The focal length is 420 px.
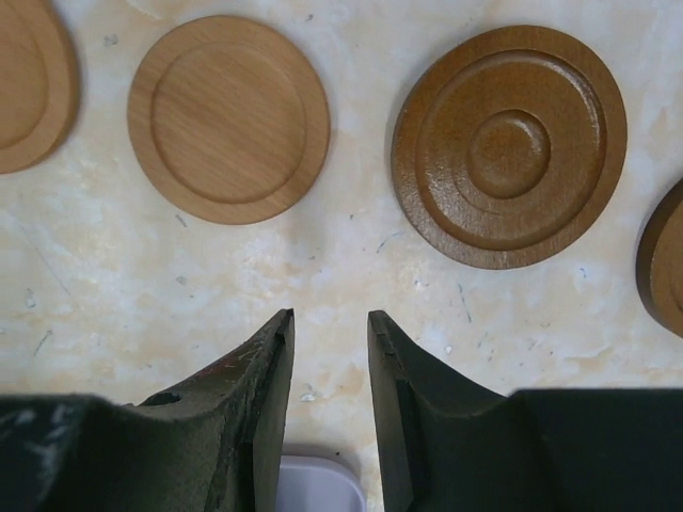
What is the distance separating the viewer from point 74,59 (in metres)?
0.179

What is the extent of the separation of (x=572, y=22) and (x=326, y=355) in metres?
0.201

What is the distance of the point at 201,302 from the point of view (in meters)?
0.218

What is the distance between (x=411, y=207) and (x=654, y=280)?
0.448 ft

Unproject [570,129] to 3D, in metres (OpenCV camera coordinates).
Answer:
(0.106, -0.060, 0.192)

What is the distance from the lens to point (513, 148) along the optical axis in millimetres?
196

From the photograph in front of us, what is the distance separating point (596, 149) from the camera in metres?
0.194

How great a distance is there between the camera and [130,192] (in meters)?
0.199

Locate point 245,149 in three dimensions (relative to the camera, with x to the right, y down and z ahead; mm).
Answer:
(-44, -50, 191)

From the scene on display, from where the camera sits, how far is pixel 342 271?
21.7 centimetres

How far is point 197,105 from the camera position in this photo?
18.4 centimetres

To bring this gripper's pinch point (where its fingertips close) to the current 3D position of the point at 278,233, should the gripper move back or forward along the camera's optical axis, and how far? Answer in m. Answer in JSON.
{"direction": "forward", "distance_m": 0.060}

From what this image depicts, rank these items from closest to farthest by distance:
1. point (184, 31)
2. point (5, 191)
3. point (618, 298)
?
1. point (184, 31)
2. point (5, 191)
3. point (618, 298)

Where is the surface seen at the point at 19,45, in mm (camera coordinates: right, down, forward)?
(-135, -90, 173)

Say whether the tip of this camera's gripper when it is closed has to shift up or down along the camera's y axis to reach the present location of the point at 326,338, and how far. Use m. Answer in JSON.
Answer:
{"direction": "down", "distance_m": 0.023}

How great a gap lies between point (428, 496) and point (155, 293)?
18.8 centimetres

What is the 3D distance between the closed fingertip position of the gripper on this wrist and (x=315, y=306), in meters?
0.074

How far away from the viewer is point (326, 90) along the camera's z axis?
19.0cm

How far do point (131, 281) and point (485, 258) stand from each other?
179 mm

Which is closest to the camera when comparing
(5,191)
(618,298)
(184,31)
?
(184,31)

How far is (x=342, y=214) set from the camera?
0.208 meters

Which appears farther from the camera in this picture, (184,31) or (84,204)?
(84,204)

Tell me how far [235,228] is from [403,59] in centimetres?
11.2

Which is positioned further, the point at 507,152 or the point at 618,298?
the point at 618,298

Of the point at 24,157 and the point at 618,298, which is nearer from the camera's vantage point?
the point at 24,157

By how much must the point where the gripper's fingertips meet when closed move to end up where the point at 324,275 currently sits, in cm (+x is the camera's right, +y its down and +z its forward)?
(-0.5, -1.2, 6.8)
